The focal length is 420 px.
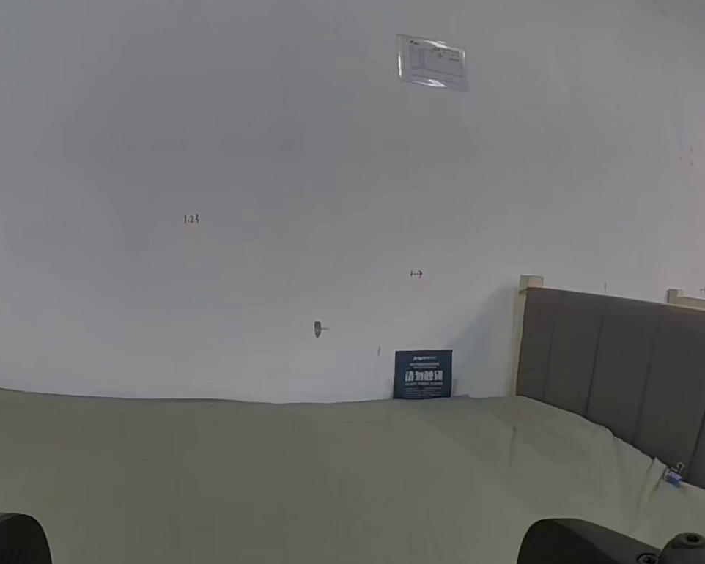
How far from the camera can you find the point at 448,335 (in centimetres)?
118.6

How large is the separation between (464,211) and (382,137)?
31.3cm

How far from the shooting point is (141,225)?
3.214ft

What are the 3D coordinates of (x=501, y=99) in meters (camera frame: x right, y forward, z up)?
(0.482, 1.201, 0.575)

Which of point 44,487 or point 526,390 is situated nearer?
point 44,487

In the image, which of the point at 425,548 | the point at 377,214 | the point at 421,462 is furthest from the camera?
the point at 377,214

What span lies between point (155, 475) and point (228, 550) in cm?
23.1

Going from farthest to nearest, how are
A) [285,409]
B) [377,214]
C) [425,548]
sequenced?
[377,214] → [285,409] → [425,548]

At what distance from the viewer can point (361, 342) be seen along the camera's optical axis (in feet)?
3.70

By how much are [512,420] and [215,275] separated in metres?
0.81

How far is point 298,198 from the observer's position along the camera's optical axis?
107.3cm

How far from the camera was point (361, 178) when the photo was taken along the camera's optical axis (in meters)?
1.11

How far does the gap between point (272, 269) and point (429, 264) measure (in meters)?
0.43

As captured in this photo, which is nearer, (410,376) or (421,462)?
(421,462)

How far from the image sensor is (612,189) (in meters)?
1.31

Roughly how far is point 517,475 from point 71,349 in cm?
110.4

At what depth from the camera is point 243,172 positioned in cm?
103.6

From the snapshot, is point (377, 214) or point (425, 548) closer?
point (425, 548)

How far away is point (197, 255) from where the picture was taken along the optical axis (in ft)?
3.34

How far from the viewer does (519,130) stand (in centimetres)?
121.8

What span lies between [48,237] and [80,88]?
0.44 m

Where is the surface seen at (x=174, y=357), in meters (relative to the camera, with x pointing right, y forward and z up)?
(-0.466, 1.010, -0.197)

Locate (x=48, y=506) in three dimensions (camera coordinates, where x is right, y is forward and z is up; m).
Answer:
(-0.413, 0.410, -0.309)
